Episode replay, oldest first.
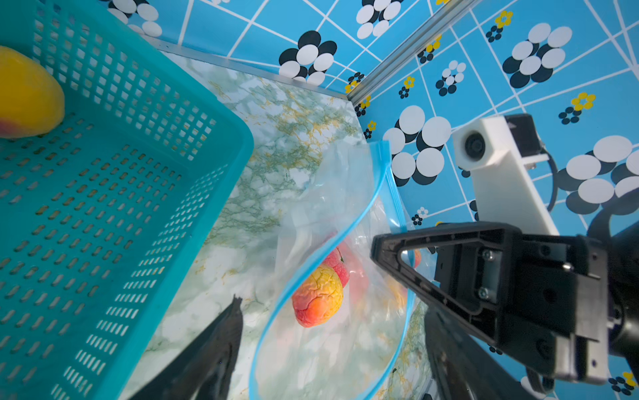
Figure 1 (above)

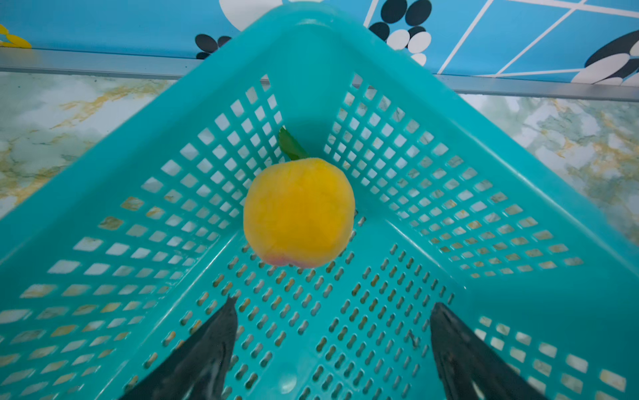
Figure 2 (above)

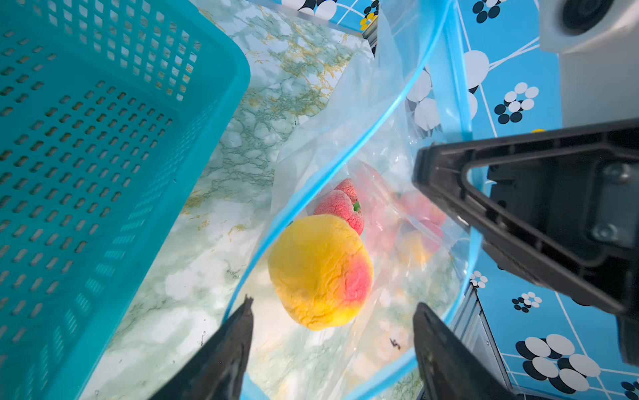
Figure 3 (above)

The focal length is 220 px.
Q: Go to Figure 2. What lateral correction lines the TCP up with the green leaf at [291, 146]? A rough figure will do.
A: Left: 3cm
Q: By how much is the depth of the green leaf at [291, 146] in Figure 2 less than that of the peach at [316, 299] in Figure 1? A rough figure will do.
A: 6cm
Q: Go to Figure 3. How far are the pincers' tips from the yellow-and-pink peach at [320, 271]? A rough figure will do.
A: About 4cm
